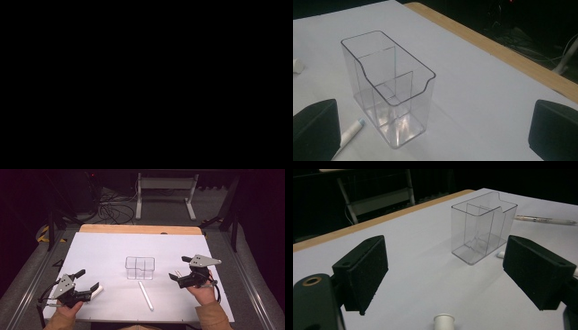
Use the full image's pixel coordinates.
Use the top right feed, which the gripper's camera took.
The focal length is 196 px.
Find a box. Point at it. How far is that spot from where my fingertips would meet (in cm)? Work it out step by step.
Where the fingertips would meet: at (427, 103), depth ≈ 11.2 cm
Box: at (388, 90), depth ≈ 24.7 cm
Ahead = object depth − fingertip depth = 24.7 − 11.2 = 13.5 cm
Right of the fingertips ≈ -3.9 cm
Down from the fingertips ≈ -0.9 cm
Distance = √(ahead² + right² + down²) = √(13.5² + (-3.9)² + (-0.9)²) = 14.1 cm
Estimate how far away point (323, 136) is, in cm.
7.2
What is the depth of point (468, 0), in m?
1.573
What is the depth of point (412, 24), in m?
0.539
